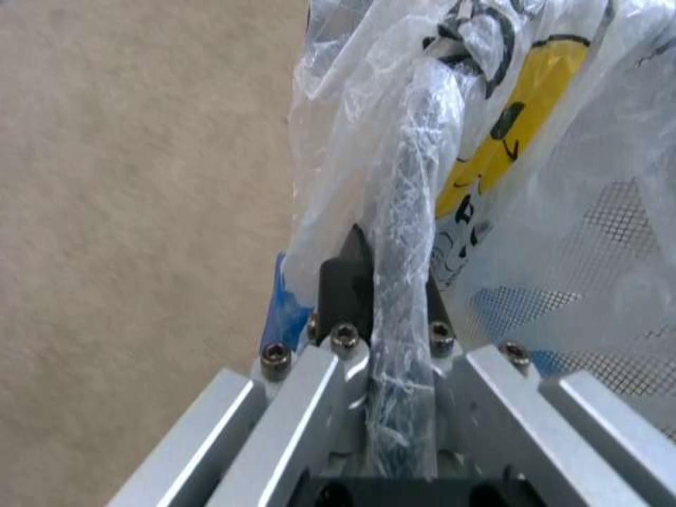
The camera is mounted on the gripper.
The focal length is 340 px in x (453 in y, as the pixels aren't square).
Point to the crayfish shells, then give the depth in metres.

not visible

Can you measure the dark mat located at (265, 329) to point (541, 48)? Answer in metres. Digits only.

not in this picture

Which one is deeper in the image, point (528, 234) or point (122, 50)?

point (122, 50)

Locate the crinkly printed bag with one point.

(493, 161)

